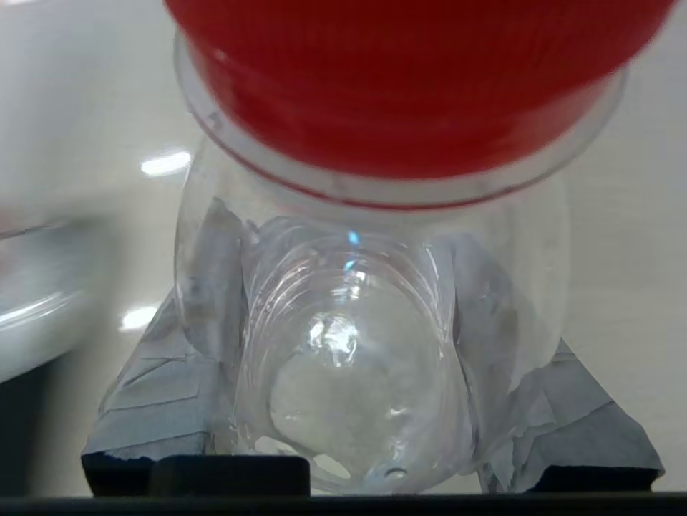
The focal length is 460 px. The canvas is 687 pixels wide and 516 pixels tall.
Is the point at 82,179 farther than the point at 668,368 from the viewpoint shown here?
Yes

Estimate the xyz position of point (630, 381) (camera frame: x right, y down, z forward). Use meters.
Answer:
(0.138, 0.060, 0.234)

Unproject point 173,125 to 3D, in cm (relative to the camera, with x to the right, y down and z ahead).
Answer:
(-12.5, -9.7, 32.7)

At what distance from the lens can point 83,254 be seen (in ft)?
0.967

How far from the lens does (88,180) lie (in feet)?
1.050

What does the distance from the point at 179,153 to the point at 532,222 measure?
23.5 cm

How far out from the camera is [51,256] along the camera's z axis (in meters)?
0.294

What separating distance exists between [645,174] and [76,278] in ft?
1.147

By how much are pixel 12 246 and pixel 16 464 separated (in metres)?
0.142

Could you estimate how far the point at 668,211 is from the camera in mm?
263

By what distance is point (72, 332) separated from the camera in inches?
10.84

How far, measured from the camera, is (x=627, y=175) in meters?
0.273

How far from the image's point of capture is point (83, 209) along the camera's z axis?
311 millimetres

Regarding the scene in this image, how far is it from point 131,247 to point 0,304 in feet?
0.308

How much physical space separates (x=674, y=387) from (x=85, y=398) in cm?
31.2

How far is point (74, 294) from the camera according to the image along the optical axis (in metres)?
0.284

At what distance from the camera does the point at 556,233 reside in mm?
268

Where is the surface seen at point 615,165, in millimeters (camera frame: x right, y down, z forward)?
(155, -53, 276)

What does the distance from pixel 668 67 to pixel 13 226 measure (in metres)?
0.447
